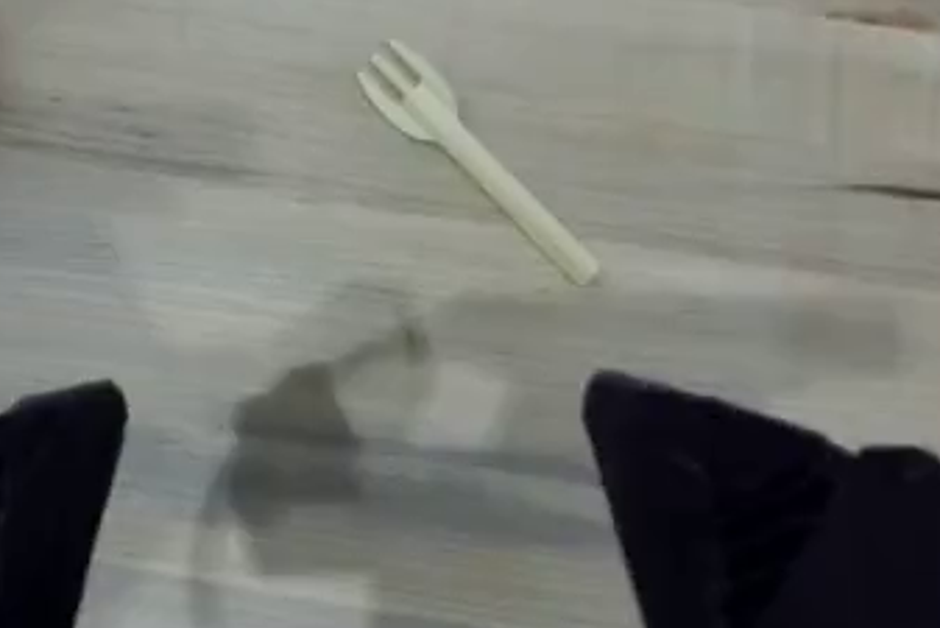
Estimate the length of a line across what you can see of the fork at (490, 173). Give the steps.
Actual size ~ 11.2 cm
Opposite edges: (373, 56), (593, 277)
Apparent size = sqrt((593 - 373)**2 + (277 - 56)**2) = 312 px
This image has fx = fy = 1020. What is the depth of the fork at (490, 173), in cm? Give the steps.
Depth = focal length * actual size / apparent size = 1020 * 11.2 / 312 = 36.6 cm
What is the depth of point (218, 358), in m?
0.373
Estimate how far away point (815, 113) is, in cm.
36.6
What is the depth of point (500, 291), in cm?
36.9
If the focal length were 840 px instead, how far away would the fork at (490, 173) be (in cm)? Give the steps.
Depth = focal length * actual size / apparent size = 840 * 11.2 / 312 = 30.2 cm
